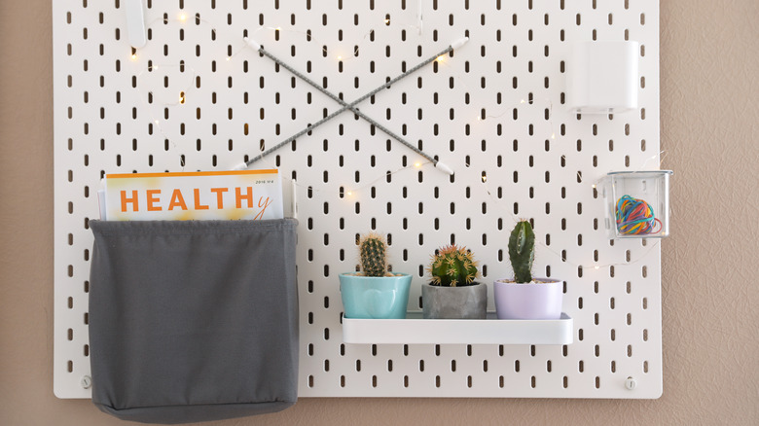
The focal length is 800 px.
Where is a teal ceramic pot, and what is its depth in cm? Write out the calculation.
Pixel: (375, 296)
Opposite edges: (341, 295), (408, 297)
Apparent size = sqrt((408 - 341)^2 + (297 - 295)^2) = 67 px
Physical size: about 8.2 cm
Distance from the camera = focal length * physical size / apparent size = 800 * 8.2 / 67 = 97.9 cm
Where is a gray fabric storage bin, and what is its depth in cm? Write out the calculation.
Pixel: (193, 318)
Opposite edges: (90, 343), (296, 295)
Apparent size = sqrt((296 - 90)^2 + (343 - 295)^2) = 212 px
Physical size: about 25.6 cm
Distance from the camera = focal length * physical size / apparent size = 800 * 25.6 / 212 = 96.6 cm
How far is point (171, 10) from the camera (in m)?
1.063
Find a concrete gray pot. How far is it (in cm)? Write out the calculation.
Pixel: (454, 301)
Opposite edges: (421, 301), (487, 301)
Apparent size = 487 - 421 = 66 px
Physical size: about 7.9 cm
Distance from the camera = focal length * physical size / apparent size = 800 * 7.9 / 66 = 95.8 cm
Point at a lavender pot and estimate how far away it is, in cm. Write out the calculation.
Pixel: (528, 299)
Opposite edges: (495, 300), (562, 298)
Apparent size = sqrt((562 - 495)^2 + (300 - 298)^2) = 67 px
Physical size: about 8.1 cm
Distance from the camera = focal length * physical size / apparent size = 800 * 8.1 / 67 = 96.7 cm
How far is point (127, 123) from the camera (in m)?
1.060
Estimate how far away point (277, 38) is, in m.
1.060
